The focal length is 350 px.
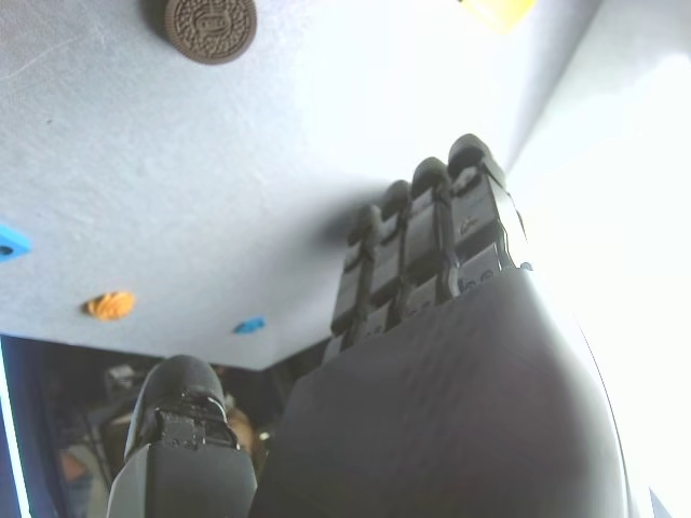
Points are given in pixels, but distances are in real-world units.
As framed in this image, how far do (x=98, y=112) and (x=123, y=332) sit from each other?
329 mm

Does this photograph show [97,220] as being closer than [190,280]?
Yes

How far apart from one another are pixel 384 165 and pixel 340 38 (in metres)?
0.160

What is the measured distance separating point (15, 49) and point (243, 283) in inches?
13.50

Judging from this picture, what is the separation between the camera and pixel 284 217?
377 millimetres

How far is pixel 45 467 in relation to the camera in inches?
19.65

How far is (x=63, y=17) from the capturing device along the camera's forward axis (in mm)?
146

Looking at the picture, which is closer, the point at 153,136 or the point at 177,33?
the point at 177,33

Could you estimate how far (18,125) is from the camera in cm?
17.5

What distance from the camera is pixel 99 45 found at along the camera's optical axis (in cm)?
16.3

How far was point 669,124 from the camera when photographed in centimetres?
32.5

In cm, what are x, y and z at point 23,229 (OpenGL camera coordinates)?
(-23.1, 3.1, -23.2)

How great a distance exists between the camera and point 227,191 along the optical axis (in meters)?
0.299

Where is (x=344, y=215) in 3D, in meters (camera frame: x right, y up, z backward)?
(-0.030, 0.073, -0.433)

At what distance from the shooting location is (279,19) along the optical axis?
195mm

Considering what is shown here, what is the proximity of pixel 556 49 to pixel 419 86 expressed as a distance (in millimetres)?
156

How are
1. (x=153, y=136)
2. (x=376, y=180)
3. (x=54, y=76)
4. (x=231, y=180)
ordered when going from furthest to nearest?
1. (x=376, y=180)
2. (x=231, y=180)
3. (x=153, y=136)
4. (x=54, y=76)

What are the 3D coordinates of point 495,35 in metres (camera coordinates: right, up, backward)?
(0.101, 0.194, -0.285)

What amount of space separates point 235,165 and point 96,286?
185mm

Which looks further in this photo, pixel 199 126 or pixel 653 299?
pixel 653 299

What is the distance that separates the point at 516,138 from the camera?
472mm

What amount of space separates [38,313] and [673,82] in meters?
0.604

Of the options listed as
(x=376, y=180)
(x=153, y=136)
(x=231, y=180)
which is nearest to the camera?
(x=153, y=136)
